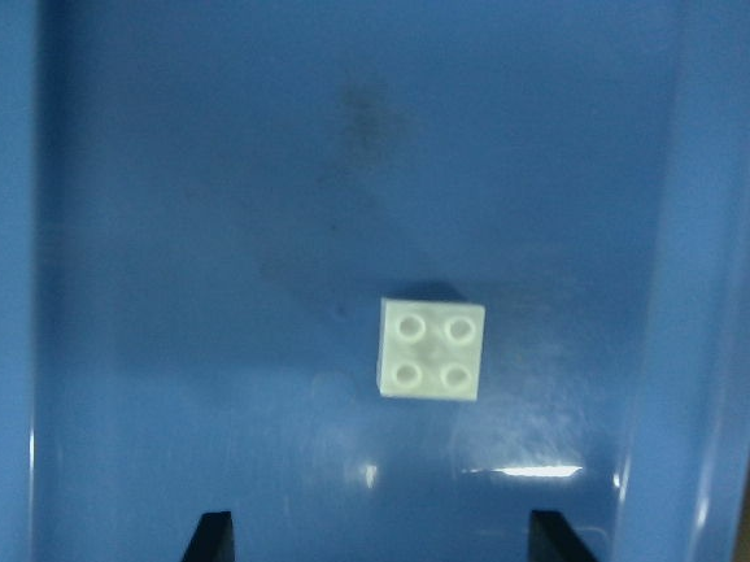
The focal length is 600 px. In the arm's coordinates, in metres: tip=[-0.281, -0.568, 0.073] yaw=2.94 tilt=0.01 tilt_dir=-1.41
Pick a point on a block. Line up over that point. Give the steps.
Block: at (431, 340)
Spot straight below the gripper: (371, 443)
Gap right in the picture ≈ 0.020 m
Gap up in the picture ≈ 0.043 m
Picture right, in the arm's axes = (cos(yaw), sin(yaw)) = (cos(2.94), sin(2.94)) = (-0.980, 0.200)
Picture up, in the arm's axes = (-sin(yaw), cos(yaw)) = (-0.200, -0.980)
Move = gap right × picture right + gap up × picture up = 0.020 × (-0.980, 0.200) + 0.043 × (-0.200, -0.980) = (-0.028, -0.038) m
New position = tip + move = (-0.281, -0.568) + (-0.028, -0.038) = (-0.309, -0.606) m
Length of the move = √((-0.028)² + (-0.038)²) = 0.047 m
Lined up before the move (within 0.02 m)? 0.047 ≥ 0.02, so no
